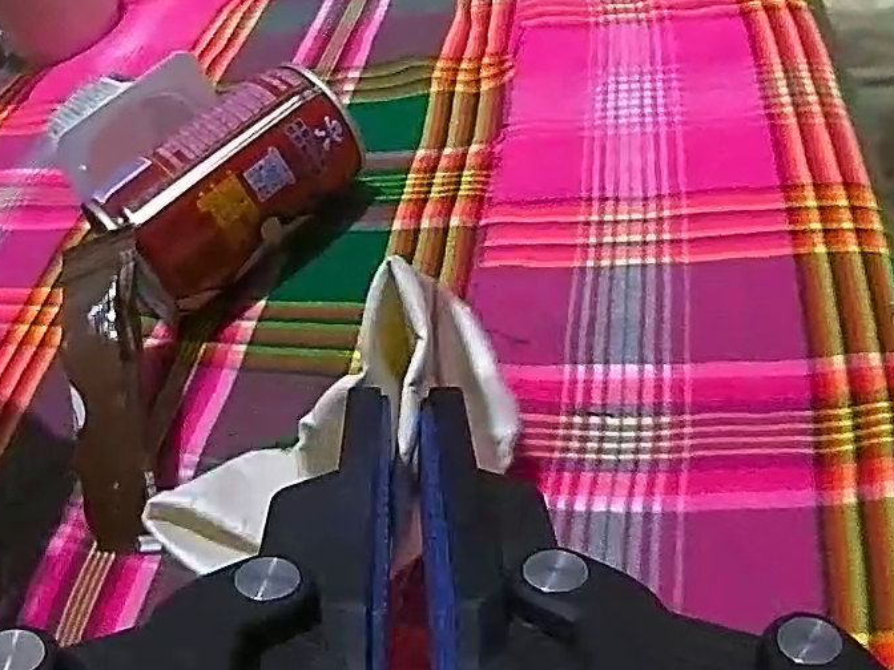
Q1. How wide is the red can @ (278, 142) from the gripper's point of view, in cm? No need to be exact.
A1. 5

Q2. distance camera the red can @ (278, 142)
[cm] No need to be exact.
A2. 25

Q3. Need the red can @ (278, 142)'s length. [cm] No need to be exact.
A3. 8

